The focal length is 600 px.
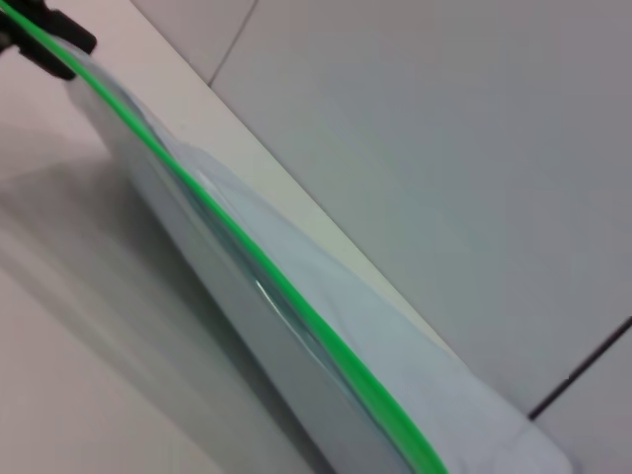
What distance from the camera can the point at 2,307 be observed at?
9.74 inches

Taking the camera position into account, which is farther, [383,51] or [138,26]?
[138,26]

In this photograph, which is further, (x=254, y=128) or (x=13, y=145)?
(x=254, y=128)

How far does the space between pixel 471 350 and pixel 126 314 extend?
246mm

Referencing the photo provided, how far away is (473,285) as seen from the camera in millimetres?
424

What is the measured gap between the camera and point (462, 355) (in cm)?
43.0

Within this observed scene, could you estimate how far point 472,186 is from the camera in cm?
42.7

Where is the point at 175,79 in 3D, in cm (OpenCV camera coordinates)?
(-13.3, -14.4, 54.4)

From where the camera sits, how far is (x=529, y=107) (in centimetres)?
40.2

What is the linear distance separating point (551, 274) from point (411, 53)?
197mm

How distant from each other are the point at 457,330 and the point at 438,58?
201 mm

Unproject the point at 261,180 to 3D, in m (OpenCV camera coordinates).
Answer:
(-0.051, -0.048, 0.491)

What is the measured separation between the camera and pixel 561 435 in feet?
1.277

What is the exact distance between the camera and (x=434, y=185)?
0.447 meters

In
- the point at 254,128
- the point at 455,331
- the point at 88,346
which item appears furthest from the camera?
the point at 254,128

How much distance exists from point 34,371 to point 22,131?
0.570 feet

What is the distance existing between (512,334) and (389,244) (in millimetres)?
117

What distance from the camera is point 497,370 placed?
41.2 centimetres

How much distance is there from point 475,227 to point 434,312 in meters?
0.071

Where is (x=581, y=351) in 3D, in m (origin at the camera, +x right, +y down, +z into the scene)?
(0.160, 0.070, 0.375)

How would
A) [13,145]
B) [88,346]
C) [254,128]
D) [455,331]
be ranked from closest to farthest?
1. [88,346]
2. [13,145]
3. [455,331]
4. [254,128]

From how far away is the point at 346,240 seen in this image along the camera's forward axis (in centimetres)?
49.5
